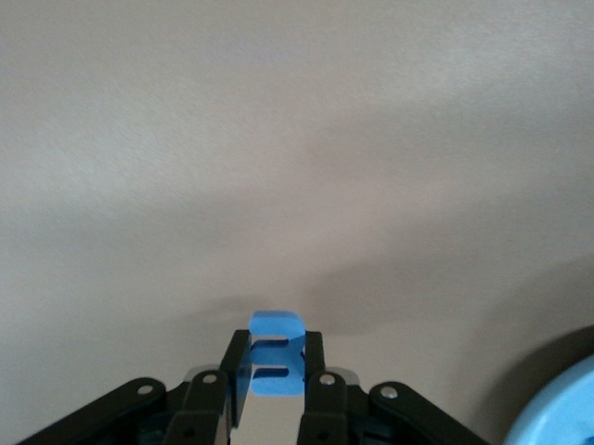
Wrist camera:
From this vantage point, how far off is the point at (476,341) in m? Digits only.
0.201
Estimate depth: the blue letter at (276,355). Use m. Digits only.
0.151
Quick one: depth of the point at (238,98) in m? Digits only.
0.179
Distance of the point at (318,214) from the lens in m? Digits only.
0.190
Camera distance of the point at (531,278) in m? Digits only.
0.191
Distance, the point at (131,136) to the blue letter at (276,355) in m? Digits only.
0.133
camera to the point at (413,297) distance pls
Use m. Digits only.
0.197
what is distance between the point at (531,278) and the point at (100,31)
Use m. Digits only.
0.255
